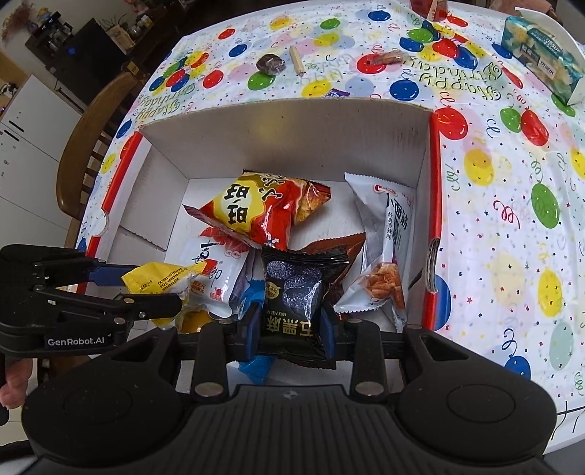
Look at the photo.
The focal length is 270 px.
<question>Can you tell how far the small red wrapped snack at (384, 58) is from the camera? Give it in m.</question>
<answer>Judging by eye, the small red wrapped snack at (384, 58) is 0.307 metres from the camera.</answer>
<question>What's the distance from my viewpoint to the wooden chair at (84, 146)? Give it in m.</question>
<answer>Looking through the camera, the wooden chair at (84, 146) is about 0.520 metres away.</answer>
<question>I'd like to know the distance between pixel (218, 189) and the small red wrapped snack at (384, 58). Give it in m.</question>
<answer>The small red wrapped snack at (384, 58) lies at a distance from pixel (218, 189) of about 0.296 metres.</answer>
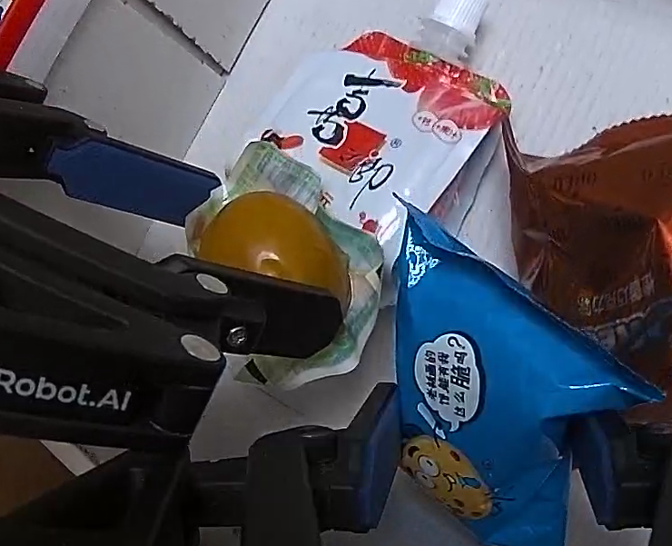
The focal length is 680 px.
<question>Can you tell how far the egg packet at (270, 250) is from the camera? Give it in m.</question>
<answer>Judging by eye, the egg packet at (270, 250) is 0.173 metres from the camera.</answer>
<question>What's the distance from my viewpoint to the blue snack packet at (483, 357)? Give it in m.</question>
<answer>Looking through the camera, the blue snack packet at (483, 357) is about 0.122 metres away.</answer>
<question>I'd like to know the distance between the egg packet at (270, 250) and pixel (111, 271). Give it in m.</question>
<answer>Pixel (111, 271) lies at a distance from the egg packet at (270, 250) of about 0.066 metres.</answer>
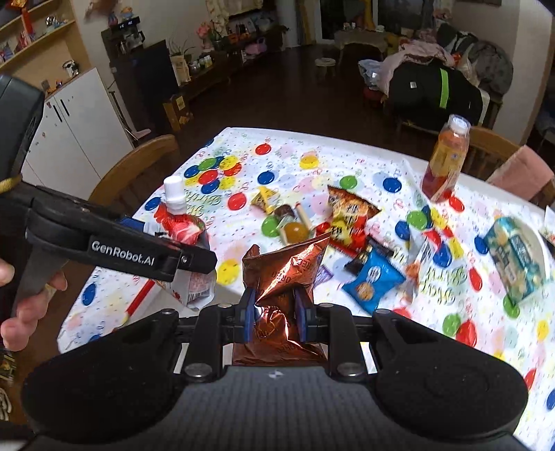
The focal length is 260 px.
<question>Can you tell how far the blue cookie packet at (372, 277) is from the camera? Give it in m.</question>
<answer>Judging by eye, the blue cookie packet at (372, 277) is 0.343 metres from the camera.</answer>
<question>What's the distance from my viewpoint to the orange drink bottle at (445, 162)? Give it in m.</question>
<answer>Looking through the camera, the orange drink bottle at (445, 162) is about 0.394 metres away.</answer>
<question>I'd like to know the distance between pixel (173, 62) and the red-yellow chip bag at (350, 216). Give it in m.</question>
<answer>The red-yellow chip bag at (350, 216) lies at a distance from pixel (173, 62) of about 2.588 metres.</answer>
